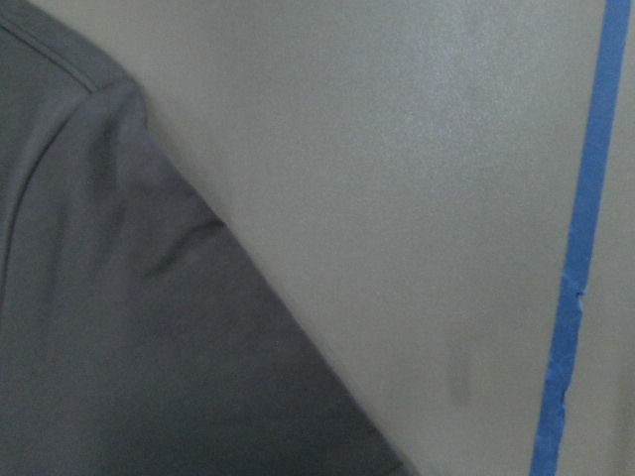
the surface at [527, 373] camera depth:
7 inches.
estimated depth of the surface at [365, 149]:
7 inches.
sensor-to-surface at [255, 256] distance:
7 inches.
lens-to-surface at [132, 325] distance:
7 inches.
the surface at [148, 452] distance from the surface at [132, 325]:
2 inches.
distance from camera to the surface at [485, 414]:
7 inches.
